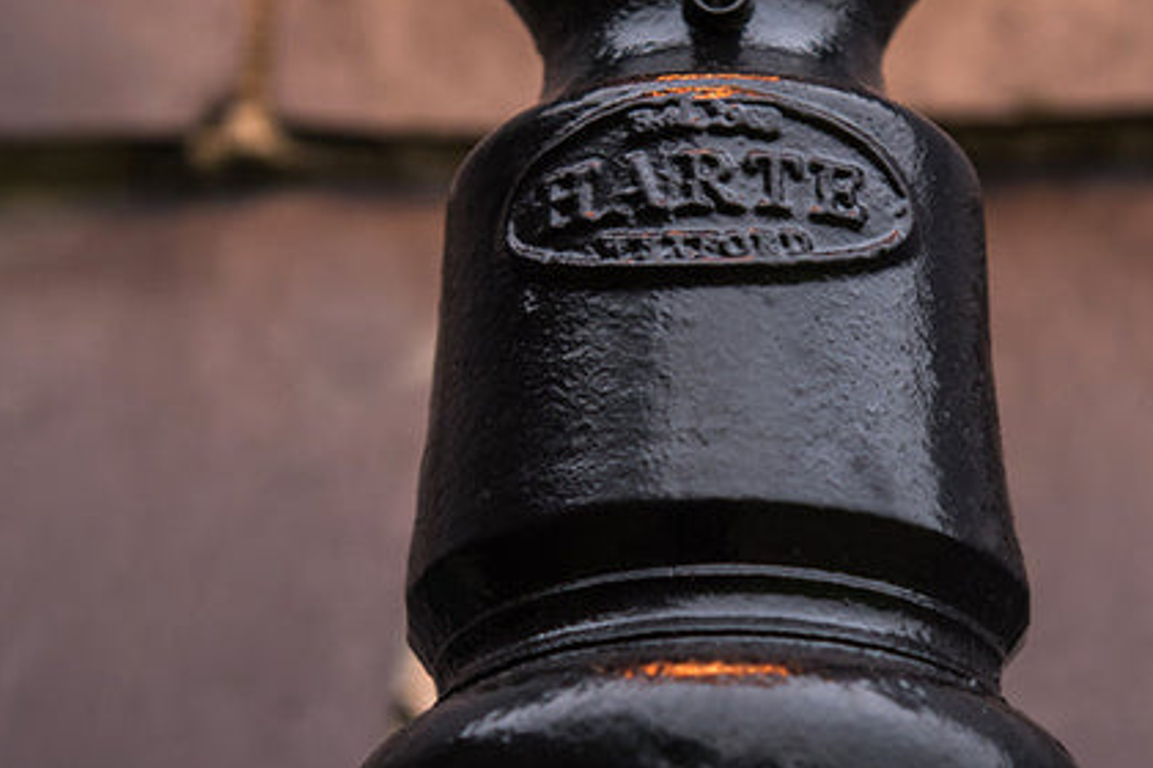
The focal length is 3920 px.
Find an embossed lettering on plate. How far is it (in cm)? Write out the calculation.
Location: (709, 187)
Opposite edges: (514, 193), (904, 185)
Apparent size = √((904 − 514)² + (193 − 185)²) = 390 px
Physical size ≈ 6.8 cm
Depth = focal length × physical size ÷ apparent size = 3920 × 6.8 ÷ 390 = 68.3 cm
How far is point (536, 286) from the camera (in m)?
0.688
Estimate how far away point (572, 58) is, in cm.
73.0
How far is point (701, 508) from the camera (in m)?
0.660
